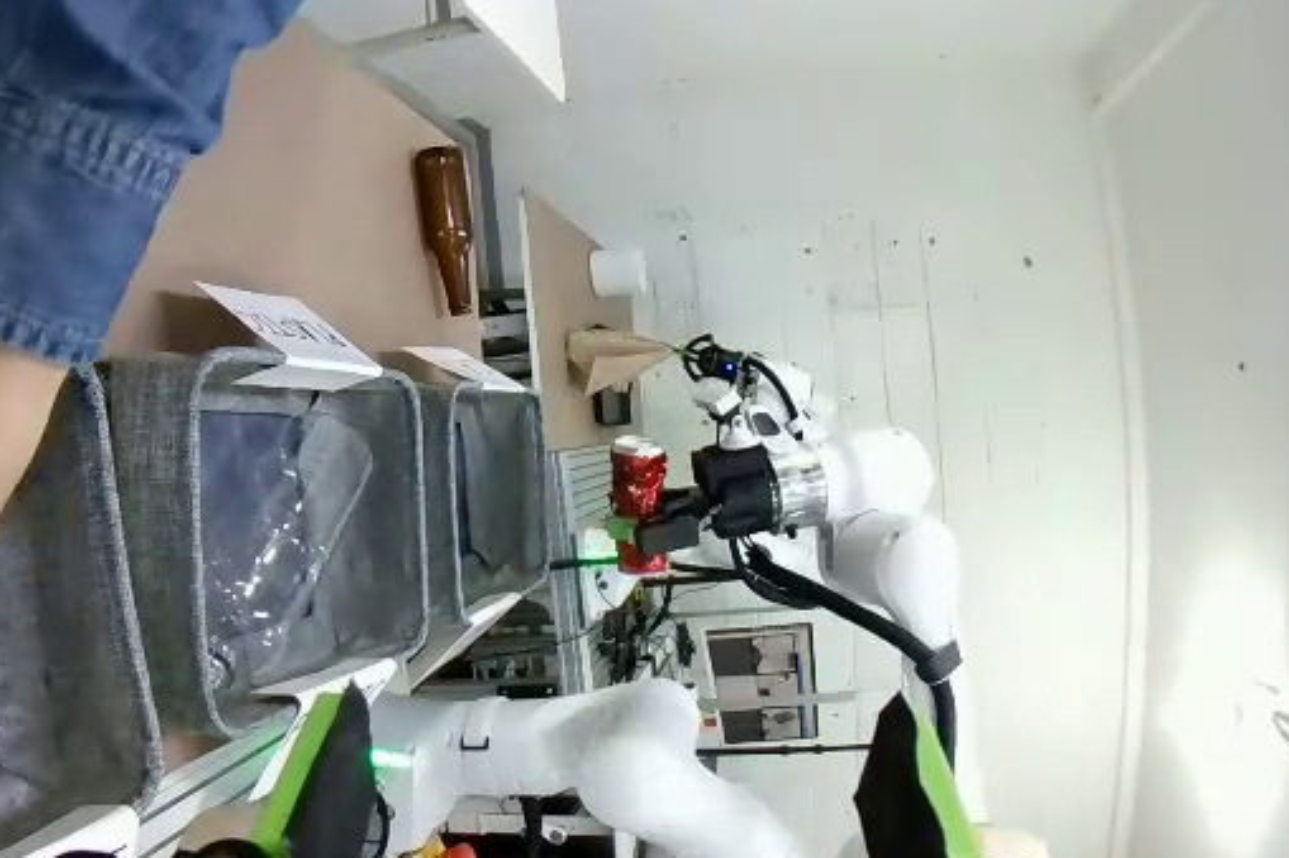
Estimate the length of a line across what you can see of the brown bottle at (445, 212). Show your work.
True size ≈ 19.7 cm
Edge pixels: (437, 147), (459, 315)
Size in the image = sqrt((459 - 437)^2 + (315 - 147)^2) = 169 px
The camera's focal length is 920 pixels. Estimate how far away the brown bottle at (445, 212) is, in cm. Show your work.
Depth = focal length * true size / size in the image = 920 * 19.7 / 169 = 107.2 cm
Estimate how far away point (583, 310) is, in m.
2.363
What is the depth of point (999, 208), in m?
3.079
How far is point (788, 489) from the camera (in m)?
0.851
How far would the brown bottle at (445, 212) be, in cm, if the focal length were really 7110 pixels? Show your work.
Depth = focal length * true size / size in the image = 7110 * 19.7 / 169 = 828.8 cm
